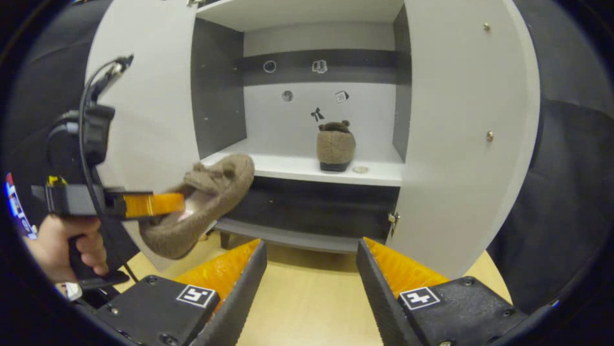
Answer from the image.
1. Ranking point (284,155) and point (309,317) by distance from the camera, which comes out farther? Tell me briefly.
It would be point (284,155).
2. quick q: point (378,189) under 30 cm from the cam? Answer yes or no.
No
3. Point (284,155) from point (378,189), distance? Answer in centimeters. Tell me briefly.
Just about 33.6 cm.
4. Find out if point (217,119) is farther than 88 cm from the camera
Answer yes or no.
No
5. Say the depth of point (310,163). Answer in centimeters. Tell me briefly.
I'd estimate 45.7 cm.
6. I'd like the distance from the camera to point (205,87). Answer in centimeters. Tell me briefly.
Its depth is about 45.3 cm.
